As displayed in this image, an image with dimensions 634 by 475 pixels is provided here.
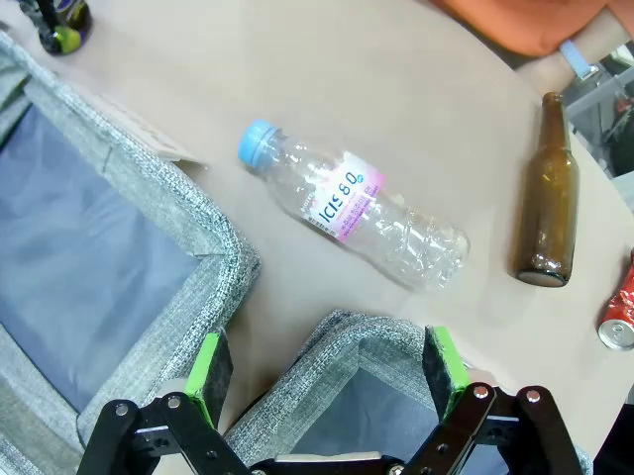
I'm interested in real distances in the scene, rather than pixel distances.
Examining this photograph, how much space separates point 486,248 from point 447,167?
0.08m

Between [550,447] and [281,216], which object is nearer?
[550,447]

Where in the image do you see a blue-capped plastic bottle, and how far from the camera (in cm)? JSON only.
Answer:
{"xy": [352, 213], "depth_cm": 24.4}

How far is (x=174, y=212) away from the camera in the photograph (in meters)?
0.22

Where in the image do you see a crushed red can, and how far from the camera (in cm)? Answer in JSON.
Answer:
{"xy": [619, 309], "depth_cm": 27.7}

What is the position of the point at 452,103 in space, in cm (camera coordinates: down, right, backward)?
(-13.1, 12.5, -29.9)

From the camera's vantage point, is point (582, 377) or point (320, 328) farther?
point (582, 377)

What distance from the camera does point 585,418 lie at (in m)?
0.28

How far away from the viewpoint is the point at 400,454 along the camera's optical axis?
0.24 m

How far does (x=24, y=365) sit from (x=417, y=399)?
31.6 centimetres

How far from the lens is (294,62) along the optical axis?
28.2cm

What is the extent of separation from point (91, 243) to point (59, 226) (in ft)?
0.12

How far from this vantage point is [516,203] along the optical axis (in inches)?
11.65

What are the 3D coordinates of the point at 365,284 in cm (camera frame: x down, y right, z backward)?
(3.0, 3.6, -26.6)

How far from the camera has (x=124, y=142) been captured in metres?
0.16

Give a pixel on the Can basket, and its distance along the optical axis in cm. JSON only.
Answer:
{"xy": [347, 332], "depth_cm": 17.9}

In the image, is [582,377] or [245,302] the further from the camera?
[582,377]

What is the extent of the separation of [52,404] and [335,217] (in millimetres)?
264

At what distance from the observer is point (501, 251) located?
0.29m

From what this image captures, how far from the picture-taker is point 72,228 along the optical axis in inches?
9.09
